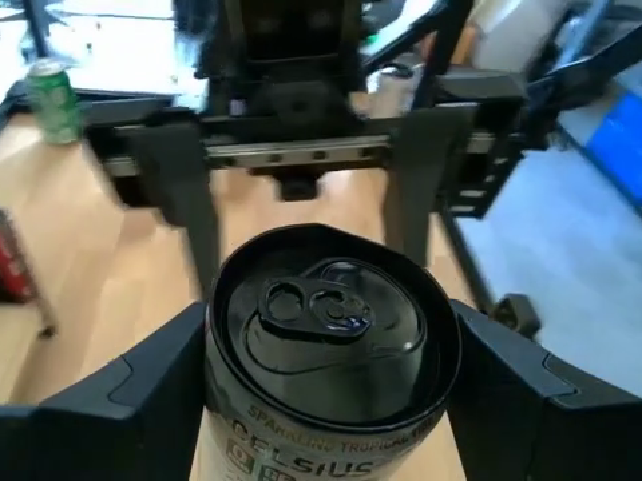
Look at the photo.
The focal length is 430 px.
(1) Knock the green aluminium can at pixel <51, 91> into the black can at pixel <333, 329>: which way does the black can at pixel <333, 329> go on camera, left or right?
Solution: Right.
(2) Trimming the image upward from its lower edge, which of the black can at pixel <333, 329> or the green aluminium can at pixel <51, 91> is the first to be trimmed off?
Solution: The black can.
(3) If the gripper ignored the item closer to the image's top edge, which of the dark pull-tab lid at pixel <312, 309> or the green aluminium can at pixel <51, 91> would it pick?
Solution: The dark pull-tab lid.
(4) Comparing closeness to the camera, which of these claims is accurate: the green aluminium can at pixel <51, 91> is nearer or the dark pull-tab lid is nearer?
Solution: The dark pull-tab lid is nearer.
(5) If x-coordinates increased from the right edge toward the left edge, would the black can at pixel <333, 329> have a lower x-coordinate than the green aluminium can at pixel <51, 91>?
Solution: Yes.
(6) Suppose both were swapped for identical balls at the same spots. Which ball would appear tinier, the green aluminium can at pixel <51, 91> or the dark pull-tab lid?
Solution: The green aluminium can.
